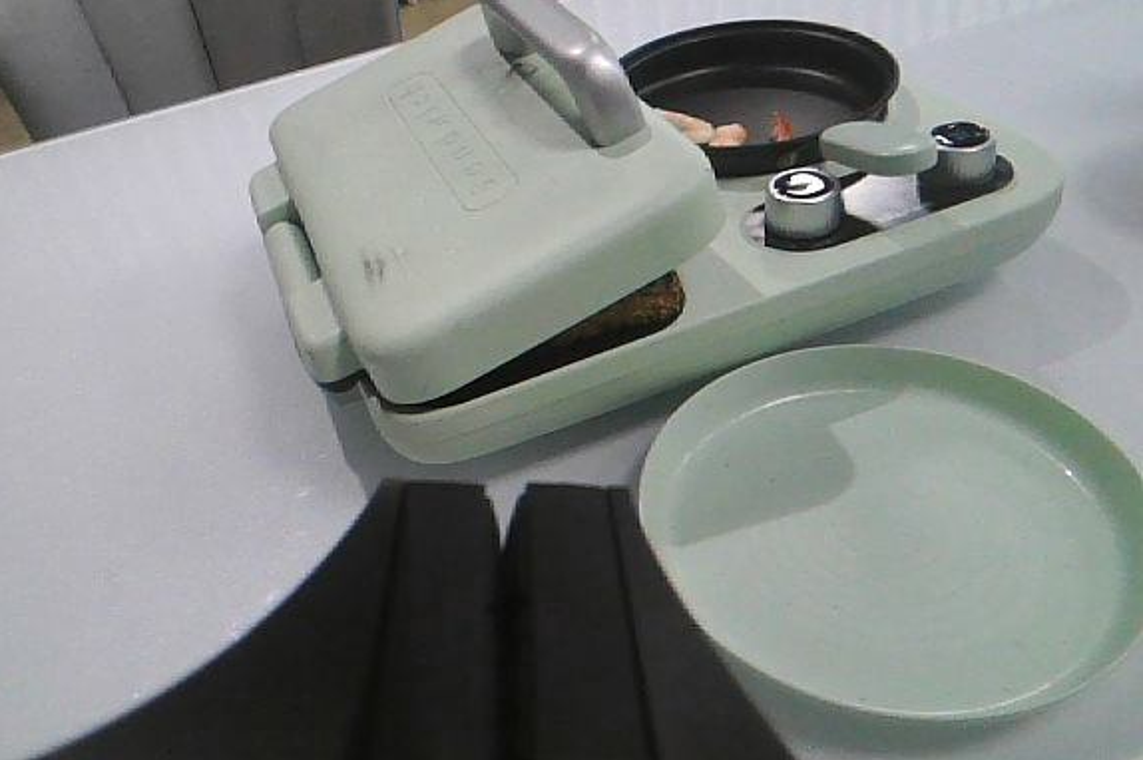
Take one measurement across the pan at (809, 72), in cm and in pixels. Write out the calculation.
True size ~ 12.5 cm
Edge pixels: (671, 111), (896, 70)
Apparent size = sqrt((896 - 671)**2 + (111 - 70)**2) = 229 px
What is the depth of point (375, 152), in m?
0.49
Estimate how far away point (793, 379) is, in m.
0.44
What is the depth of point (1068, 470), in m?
0.39
